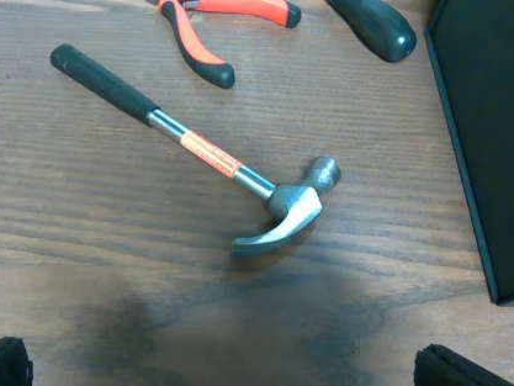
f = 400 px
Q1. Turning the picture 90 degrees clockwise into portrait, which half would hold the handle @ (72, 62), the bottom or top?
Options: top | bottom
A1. top

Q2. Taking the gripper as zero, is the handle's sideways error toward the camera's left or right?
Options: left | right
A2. left

